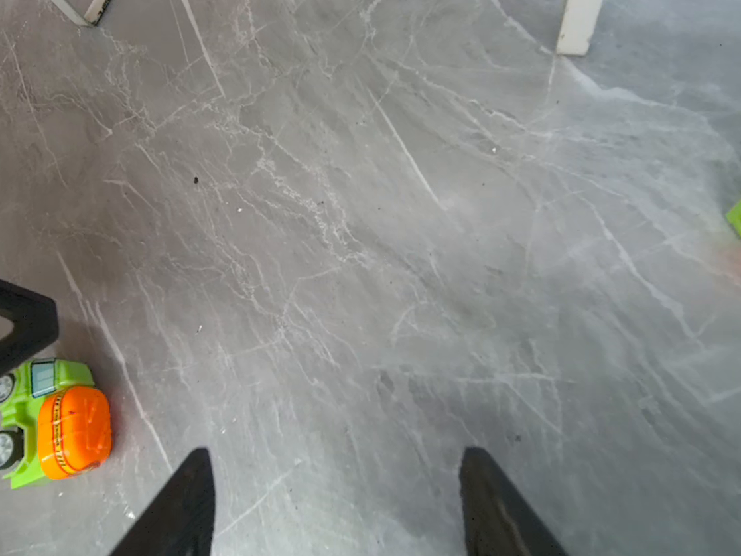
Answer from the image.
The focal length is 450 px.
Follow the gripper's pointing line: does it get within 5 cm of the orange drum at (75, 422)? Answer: no
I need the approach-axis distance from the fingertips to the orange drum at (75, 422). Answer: 5.9 cm
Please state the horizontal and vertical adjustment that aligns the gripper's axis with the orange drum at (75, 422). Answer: 9.8 cm left, 5.7 cm down
